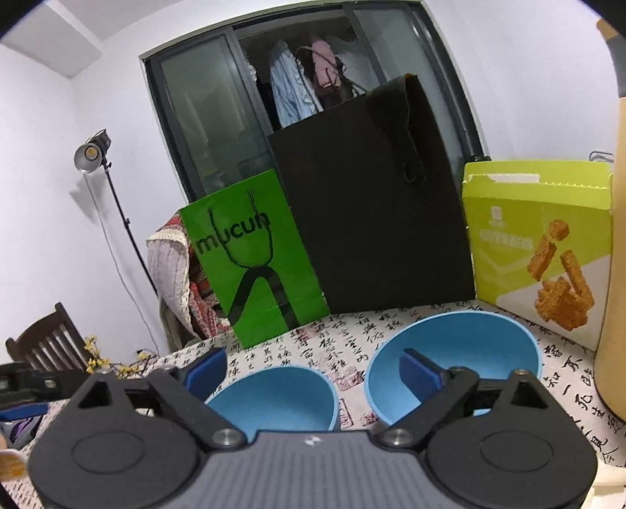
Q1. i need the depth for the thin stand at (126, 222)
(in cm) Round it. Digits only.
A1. 148

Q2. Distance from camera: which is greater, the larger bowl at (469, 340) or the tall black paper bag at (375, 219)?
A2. tall black paper bag

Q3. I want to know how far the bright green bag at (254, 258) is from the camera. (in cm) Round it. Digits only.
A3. 48

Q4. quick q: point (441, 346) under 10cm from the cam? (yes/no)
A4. no

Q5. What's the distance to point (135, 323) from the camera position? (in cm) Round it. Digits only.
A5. 162

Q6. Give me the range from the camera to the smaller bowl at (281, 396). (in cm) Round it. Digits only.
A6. 30

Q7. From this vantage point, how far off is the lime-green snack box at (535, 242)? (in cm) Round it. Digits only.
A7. 25

